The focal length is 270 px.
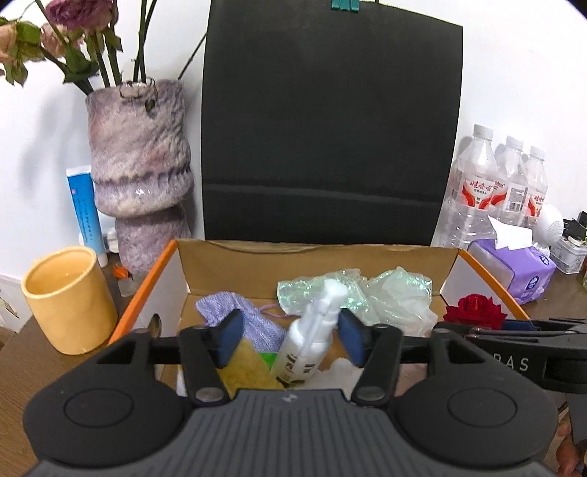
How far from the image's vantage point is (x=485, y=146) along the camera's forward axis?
0.304 metres

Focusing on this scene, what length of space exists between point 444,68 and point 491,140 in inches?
6.96

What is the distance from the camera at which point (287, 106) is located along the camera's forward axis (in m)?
0.224

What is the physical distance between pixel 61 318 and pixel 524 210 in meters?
0.634

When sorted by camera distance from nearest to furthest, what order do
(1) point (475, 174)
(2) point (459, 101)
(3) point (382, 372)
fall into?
(3) point (382, 372)
(2) point (459, 101)
(1) point (475, 174)

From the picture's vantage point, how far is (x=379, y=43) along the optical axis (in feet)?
0.627

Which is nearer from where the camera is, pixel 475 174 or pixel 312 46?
pixel 312 46

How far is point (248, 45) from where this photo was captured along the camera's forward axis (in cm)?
19.7

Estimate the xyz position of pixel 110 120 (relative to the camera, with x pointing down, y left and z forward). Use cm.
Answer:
(-12.9, 18.4, 21.3)

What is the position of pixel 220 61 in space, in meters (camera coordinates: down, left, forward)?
(-0.169, 0.065, 0.203)

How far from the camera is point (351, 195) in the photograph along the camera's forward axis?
0.857 ft

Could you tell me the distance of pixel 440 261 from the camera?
0.954 ft

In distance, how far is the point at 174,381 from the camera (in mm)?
191

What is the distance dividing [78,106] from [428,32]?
502 mm

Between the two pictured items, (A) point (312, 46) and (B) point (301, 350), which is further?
(A) point (312, 46)

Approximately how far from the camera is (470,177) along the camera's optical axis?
31.9 centimetres

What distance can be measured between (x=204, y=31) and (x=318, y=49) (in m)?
0.193

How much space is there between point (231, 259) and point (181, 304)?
2.84 inches

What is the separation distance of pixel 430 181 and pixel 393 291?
0.137 meters

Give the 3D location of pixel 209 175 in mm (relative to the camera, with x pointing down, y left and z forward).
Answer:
(-70, 80, 254)

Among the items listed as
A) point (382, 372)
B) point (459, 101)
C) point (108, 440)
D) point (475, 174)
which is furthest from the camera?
point (475, 174)

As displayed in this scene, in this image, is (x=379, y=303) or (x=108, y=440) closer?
(x=108, y=440)

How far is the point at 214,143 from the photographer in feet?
0.787
